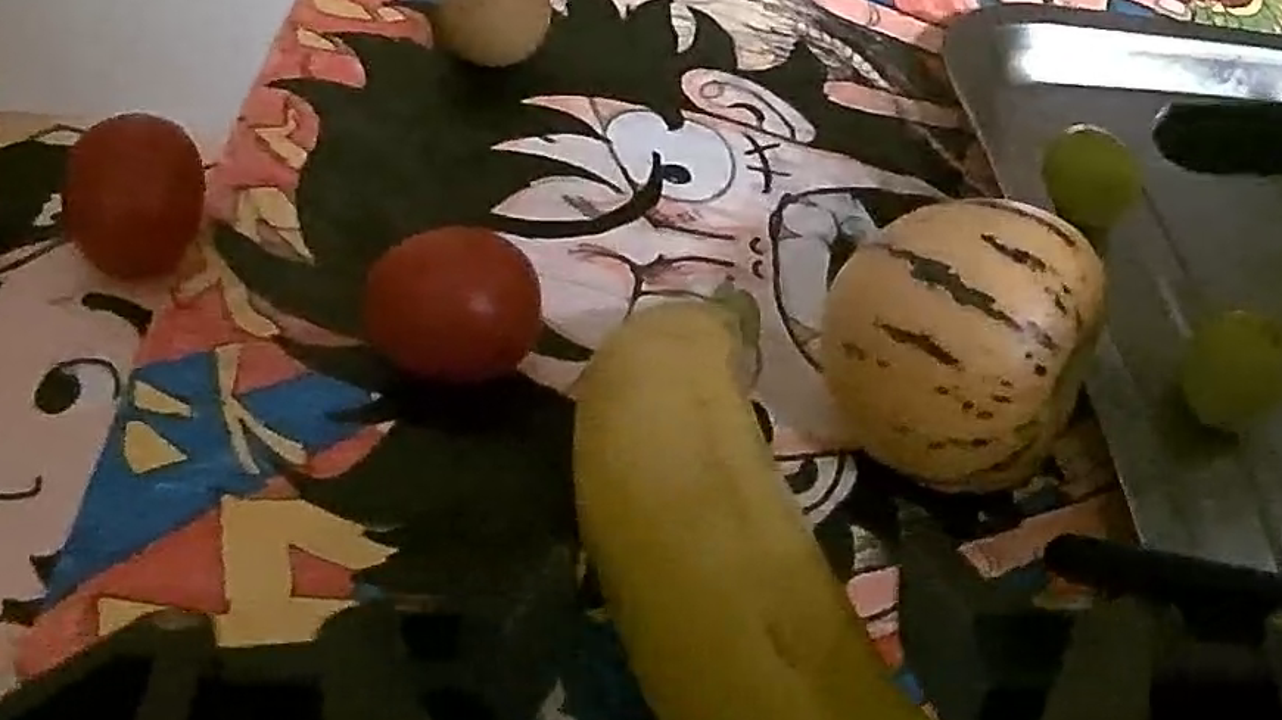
**Question:** From the camera's spot, on which side of the yellow banana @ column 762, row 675 should I tell someone to look for the reddish fruit @ column 450, row 296, left or right?
**Answer:** left

**Question:** Trading the positions of the reddish fruit @ column 450, row 296 and the yellow banana, which of them, the reddish fruit @ column 450, row 296 or the yellow banana, moves to the right?
**Answer:** the reddish fruit

